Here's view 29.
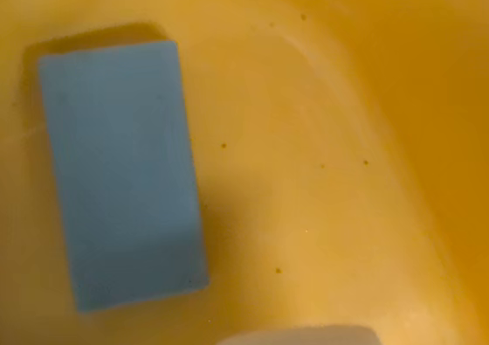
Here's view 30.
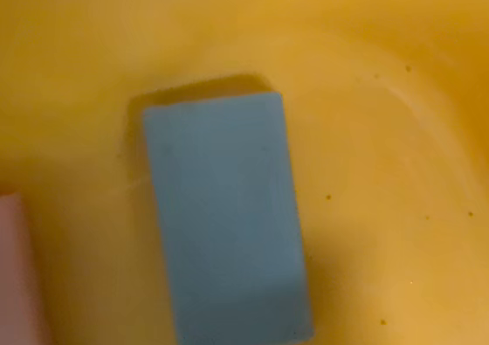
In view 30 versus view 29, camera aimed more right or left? left
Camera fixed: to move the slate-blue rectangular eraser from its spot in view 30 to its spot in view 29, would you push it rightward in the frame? no
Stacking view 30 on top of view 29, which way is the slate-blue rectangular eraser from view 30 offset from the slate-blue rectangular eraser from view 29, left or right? right
